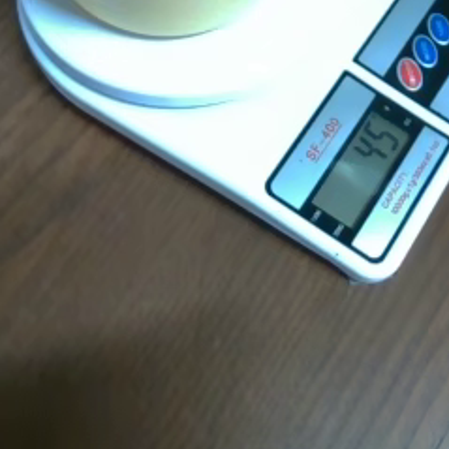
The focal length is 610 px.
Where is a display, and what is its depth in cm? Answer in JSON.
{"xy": [380, 141], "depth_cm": 25.4}
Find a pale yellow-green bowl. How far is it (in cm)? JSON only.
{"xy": [183, 4], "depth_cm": 21.5}
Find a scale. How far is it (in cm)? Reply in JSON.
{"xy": [316, 106], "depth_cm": 25.4}
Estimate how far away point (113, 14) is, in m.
0.228
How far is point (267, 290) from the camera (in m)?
0.249
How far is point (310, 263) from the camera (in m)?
0.253
